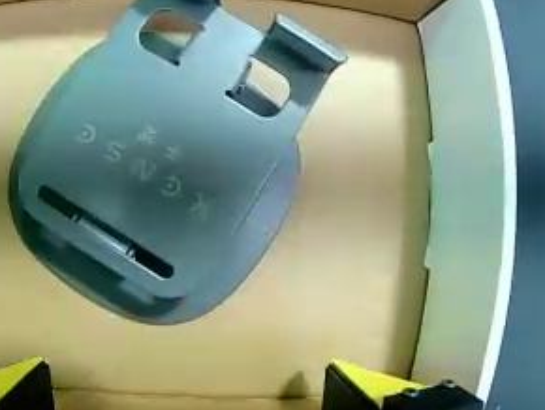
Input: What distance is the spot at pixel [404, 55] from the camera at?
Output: 13.0 centimetres or so.
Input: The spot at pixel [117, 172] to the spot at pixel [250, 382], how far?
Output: About 7.9 centimetres apart.
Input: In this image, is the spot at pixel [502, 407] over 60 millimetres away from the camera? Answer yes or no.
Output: Yes.
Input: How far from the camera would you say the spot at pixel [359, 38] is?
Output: Looks like 12.6 centimetres.
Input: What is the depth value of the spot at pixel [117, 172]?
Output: Roughly 8.9 centimetres.
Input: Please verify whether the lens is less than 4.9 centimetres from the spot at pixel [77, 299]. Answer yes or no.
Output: No.
